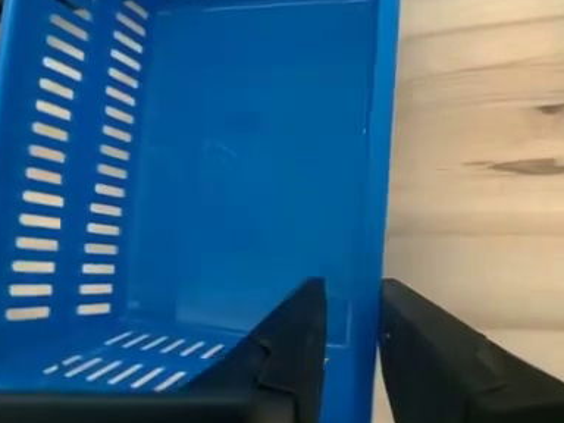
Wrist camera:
What distance is the blue basket @ (201, 168) from the camera at?
[a] 172mm
[b] 652mm
[c] 89mm
[d] 335mm
Answer: [a]
Say which is more distant from the camera: the surface at (178, 31) or the surface at (489, 373).
[a] the surface at (178, 31)
[b] the surface at (489, 373)
Answer: [a]
For this image, is the surface at (395, 392) less than 200mm away from the camera?
[a] No
[b] Yes
Answer: [b]
Tell me the distance from the viewpoint to the surface at (331, 94).
[a] 273mm
[b] 162mm
Answer: [b]
How far off is the surface at (244, 225) from whoever took this picture?
[a] 244mm
[b] 165mm
Answer: [b]
How far are the surface at (395, 392) and the blue basket @ (201, 168) from each other?
[a] 111mm
[b] 467mm
[c] 227mm
Answer: [a]
Give me the range from the camera to the surface at (281, 116).
[a] 113mm
[b] 77mm
[c] 166mm
Answer: [c]
